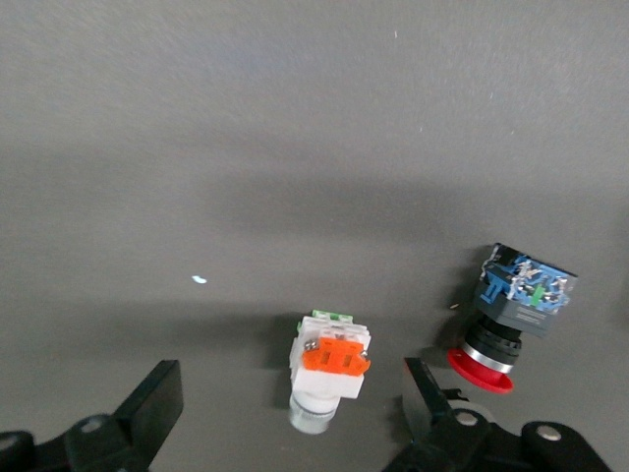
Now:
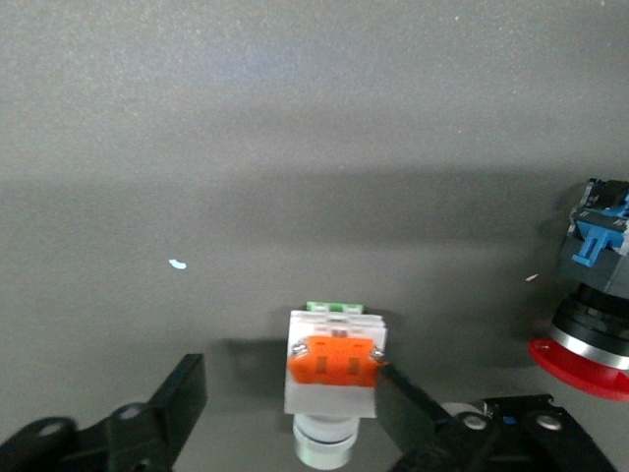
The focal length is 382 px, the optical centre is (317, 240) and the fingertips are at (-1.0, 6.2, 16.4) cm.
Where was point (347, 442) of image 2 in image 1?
[330, 414]
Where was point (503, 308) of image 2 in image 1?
[433, 325]
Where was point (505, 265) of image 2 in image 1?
[438, 296]
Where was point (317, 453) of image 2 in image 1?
[306, 420]
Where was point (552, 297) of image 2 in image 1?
[466, 321]
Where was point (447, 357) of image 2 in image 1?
[393, 354]
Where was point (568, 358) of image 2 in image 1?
[471, 364]
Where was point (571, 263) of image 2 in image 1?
[479, 299]
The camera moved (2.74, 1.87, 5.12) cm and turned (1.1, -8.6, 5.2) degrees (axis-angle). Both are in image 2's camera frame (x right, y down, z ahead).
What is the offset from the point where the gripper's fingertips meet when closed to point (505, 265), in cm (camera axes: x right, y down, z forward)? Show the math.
In image 1: (438, 296)
Lens distortion: small
Corrected for the turn = (438, 296) rotated by (-1.1, 8.6, -5.2) degrees = (511, 293)
Shift in y = 293 - 265 = 28 px
Pixels from centre = 293 - 240 = 53 px
Depth = (focal length * move down - pixels from centre * move ahead) / shift = (382 * 1.87 - 53 * 5.12) / 28 = (714.34 - 271.36) / 28 = 442.98 / 28 = 15.8 cm
Right of the camera = (x - centre x) * depth / focal length = (505 - 317) * 15.8 / 382 = 7.8 cm
Down from the camera = (y - centre y) * depth / focal length = (265 - 240) * 15.8 / 382 = 1.0 cm
From the fingertips = (right, down, depth) - fingertips = (7.8, 1.0, 15.8) - (-1.0, 6.2, 16.4) = (8.8, -5.2, -0.6) cm
Would the fingertips close on that exact spot? no
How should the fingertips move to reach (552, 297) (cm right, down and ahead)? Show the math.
In image 1: (466, 321)
Lens distortion: small
Corrected for the turn = (466, 321) rotated by (-1.1, 8.6, -5.2) degrees = (545, 317)
Shift in y = 317 - 297 = 20 px
Pixels from centre = 317 - 240 = 77 px
Depth = (focal length * move down - pixels from centre * move ahead) / shift = (382 * 1.87 - 77 * 5.12) / 20 = (714.34 - 394.24) / 20 = 320.1 / 20 = 16.0 cm
Right of the camera ≈ 10.0 cm
Down from the camera ≈ 2.4 cm
From the fingertips = (right, down, depth) - fingertips = (10.0, 2.4, 16.0) - (-1.0, 6.2, 16.4) = (11.0, -3.8, -0.4) cm
Would the fingertips close on that exact spot? no
